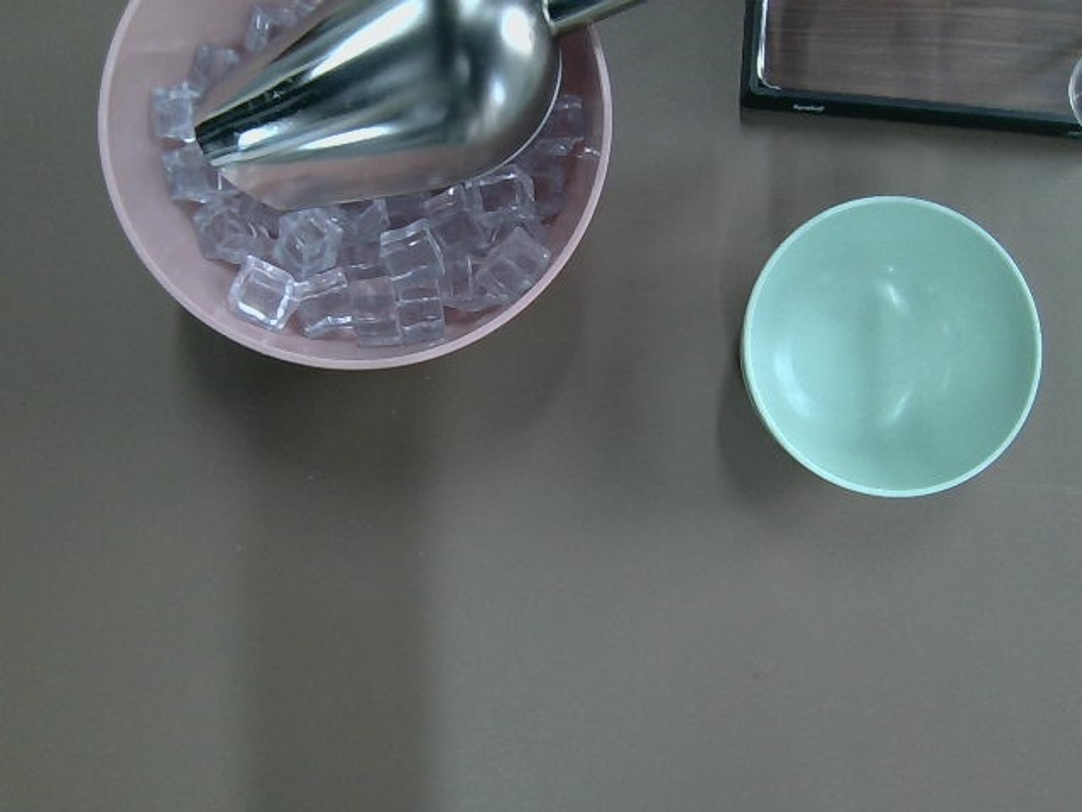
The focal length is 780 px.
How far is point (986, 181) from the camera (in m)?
0.411
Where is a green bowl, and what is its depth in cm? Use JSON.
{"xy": [891, 342], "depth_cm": 39.5}
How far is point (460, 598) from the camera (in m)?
0.388
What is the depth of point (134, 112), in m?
0.315
